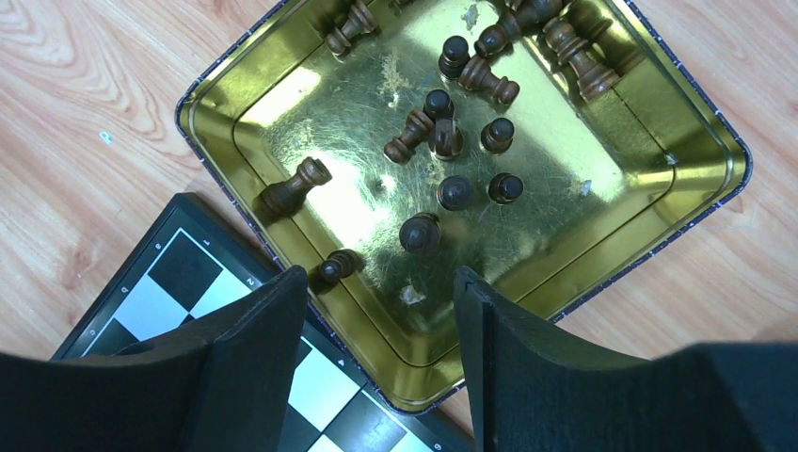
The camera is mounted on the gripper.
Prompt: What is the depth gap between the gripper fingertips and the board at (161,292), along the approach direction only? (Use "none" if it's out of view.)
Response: 3.0 cm

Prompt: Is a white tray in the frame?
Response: no

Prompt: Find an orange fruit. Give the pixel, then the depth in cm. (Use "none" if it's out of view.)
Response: none

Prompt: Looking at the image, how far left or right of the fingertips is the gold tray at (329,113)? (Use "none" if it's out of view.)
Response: left 3.0 cm

